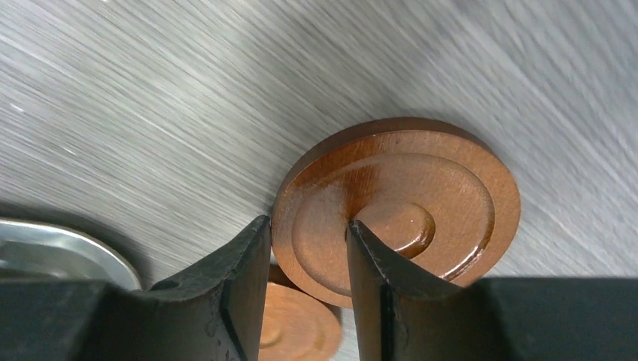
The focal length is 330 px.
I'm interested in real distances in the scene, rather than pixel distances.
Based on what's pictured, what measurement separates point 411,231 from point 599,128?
0.273 feet

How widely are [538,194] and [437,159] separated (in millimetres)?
58

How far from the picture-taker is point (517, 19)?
10.3 centimetres

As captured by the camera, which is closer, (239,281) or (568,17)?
(239,281)

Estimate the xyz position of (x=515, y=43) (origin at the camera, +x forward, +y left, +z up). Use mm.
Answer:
(107, -67, 47)

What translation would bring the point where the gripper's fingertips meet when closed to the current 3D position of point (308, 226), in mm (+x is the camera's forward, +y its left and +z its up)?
(-4, 0, 0)

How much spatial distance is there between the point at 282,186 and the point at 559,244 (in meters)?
0.144

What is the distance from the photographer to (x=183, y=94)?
117mm

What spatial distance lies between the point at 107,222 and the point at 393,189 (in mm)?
134

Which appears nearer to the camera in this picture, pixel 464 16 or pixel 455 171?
pixel 464 16

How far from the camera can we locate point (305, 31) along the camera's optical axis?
0.344 ft

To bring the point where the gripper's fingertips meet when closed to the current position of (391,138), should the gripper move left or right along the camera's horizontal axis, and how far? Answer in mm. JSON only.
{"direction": "right", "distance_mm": 31}

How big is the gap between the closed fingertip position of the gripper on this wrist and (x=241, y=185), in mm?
35

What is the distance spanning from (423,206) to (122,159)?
0.421 ft

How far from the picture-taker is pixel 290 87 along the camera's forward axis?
0.380 ft

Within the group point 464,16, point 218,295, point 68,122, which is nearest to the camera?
point 218,295

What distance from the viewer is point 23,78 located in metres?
0.113

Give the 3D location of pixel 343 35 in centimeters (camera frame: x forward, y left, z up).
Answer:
(10.6, -0.9, 4.9)

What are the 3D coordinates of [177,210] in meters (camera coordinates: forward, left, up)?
(0.150, 0.064, -0.012)

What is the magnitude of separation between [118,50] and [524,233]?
0.624 feet

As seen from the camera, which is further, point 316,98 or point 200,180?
point 200,180

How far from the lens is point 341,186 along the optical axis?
0.134 metres

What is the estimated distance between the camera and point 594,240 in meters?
0.162

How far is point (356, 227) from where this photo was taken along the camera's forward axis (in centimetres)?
12.6

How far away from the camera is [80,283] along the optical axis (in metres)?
0.033

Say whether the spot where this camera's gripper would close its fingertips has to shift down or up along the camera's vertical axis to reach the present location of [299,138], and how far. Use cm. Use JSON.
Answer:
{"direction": "up", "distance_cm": 3.6}

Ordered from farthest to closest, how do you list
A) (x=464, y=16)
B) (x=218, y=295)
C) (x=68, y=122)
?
(x=68, y=122)
(x=464, y=16)
(x=218, y=295)
